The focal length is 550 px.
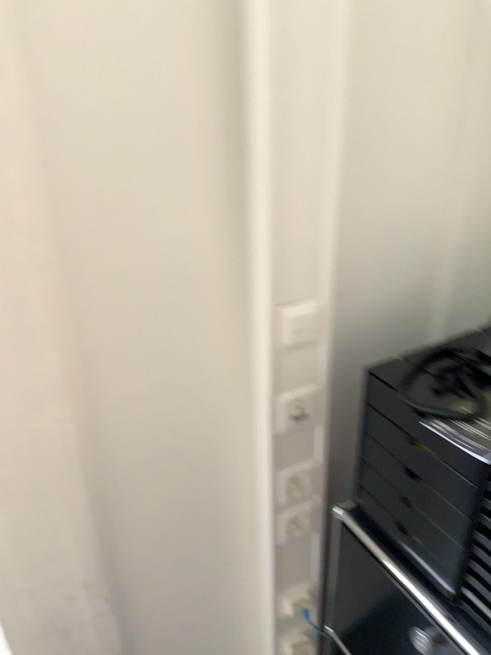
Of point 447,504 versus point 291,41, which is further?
point 447,504

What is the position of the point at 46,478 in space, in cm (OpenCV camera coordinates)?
(-32, 26, 90)

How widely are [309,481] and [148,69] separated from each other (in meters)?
0.79

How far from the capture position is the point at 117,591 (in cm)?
111

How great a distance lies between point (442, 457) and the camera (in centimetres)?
83

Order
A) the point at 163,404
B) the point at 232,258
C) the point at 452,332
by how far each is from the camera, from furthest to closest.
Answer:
the point at 452,332, the point at 163,404, the point at 232,258

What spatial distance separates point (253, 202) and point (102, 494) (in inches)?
22.6

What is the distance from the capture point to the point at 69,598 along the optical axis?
103 cm

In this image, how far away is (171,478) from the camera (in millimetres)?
1042

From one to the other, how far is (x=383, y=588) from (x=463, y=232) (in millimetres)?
736

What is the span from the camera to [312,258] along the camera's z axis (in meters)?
0.88

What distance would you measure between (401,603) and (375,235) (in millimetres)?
630

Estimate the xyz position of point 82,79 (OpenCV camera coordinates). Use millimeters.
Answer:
(-209, -310, 707)

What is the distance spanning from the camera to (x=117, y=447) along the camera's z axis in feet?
3.15

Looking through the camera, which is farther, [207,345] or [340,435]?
[340,435]

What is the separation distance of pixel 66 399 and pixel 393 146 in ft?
2.24

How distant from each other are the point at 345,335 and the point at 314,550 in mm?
478

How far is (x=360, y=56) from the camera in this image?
0.83m

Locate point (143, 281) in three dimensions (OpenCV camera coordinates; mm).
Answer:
(-157, -61, 856)

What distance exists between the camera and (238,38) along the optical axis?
74cm

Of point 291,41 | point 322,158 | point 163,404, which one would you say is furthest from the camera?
point 163,404

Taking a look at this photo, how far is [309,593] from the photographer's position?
1208 mm
